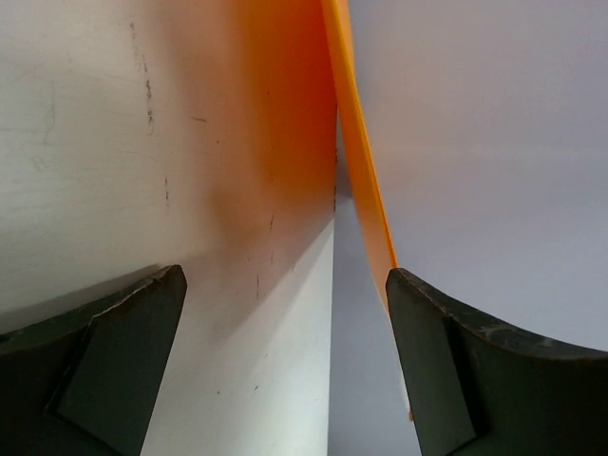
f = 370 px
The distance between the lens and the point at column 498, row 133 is 15.8 in.
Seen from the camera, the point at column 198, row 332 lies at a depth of 6.6 in.
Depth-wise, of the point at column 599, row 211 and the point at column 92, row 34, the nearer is the point at column 92, row 34.
